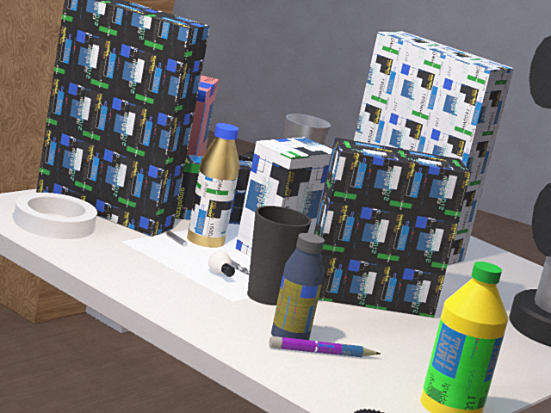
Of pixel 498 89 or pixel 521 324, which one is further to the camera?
pixel 498 89

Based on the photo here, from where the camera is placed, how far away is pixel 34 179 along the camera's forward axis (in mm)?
3208

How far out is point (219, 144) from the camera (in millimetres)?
1690

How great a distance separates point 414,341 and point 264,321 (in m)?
0.19

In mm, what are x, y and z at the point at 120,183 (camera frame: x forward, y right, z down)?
(1724, -208, -31)

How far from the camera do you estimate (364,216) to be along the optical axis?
5.207 feet

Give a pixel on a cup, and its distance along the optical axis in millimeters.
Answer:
[273, 249], 1543 millimeters

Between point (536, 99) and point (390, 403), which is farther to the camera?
point (536, 99)

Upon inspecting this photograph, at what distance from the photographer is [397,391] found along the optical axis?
1411 millimetres

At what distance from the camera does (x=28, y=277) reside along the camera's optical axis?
3265 millimetres

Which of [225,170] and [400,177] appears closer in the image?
[400,177]

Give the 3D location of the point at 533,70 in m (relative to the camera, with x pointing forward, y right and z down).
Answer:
(1.690, 0.339, -0.178)

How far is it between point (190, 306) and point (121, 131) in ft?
1.00

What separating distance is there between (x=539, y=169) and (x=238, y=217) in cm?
329.5

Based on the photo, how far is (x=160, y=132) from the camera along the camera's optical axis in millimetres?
1679

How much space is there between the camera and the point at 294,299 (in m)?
1.46

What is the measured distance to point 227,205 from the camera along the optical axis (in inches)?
67.41

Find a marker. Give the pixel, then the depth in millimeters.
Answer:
(319,347), 1459 millimeters

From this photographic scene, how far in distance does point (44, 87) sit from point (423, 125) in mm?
1541
